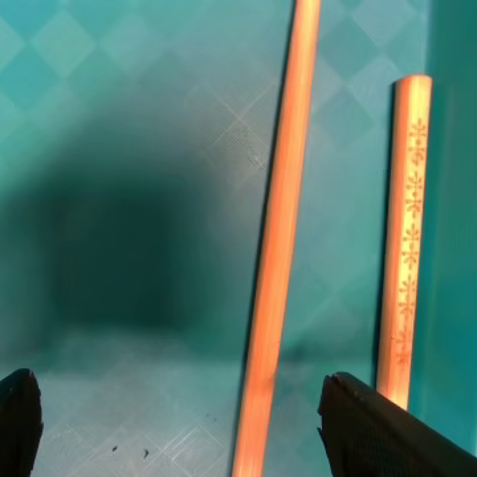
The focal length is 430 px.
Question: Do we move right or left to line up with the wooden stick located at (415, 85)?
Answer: right

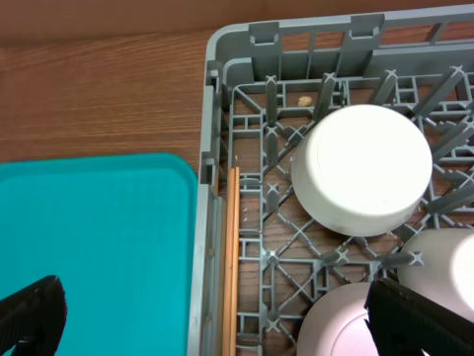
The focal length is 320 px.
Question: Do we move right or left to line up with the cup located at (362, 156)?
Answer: right

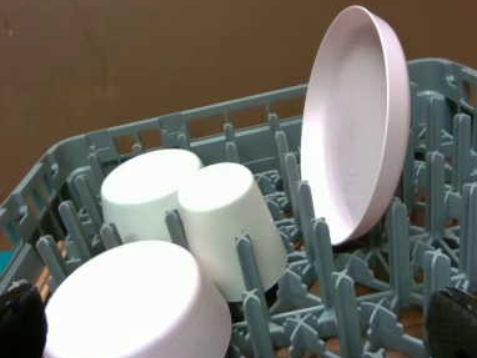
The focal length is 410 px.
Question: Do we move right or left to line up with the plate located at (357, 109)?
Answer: right

